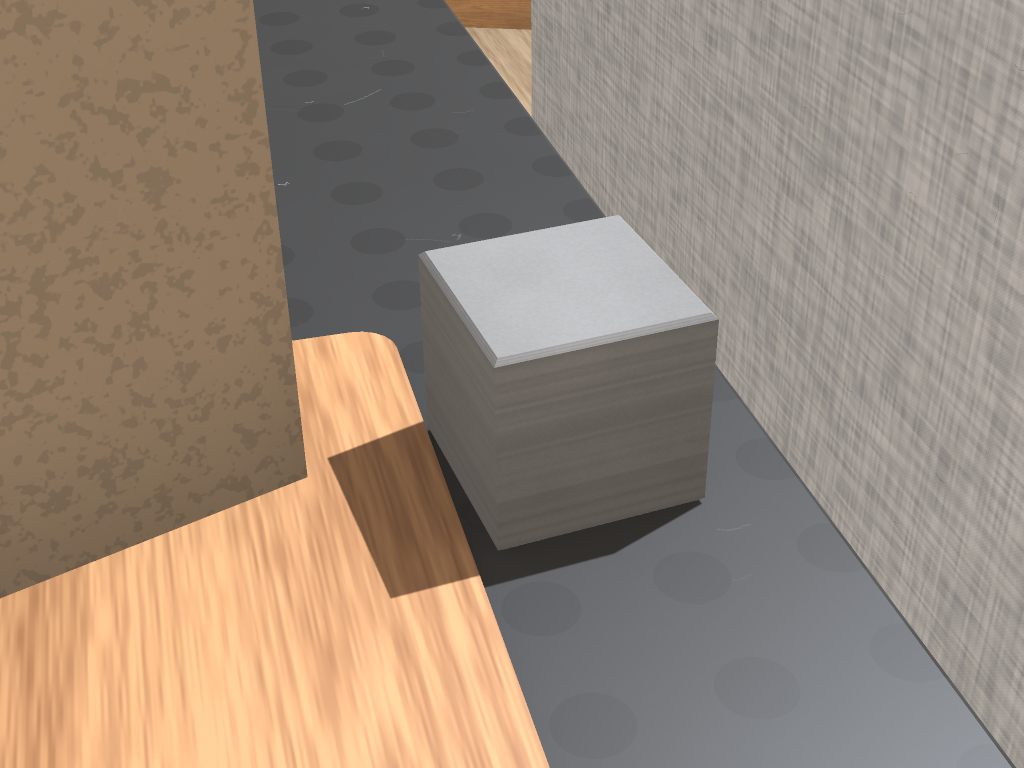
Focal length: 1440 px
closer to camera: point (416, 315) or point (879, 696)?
point (879, 696)
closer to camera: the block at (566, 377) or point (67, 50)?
point (67, 50)
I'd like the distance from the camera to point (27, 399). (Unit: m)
0.250
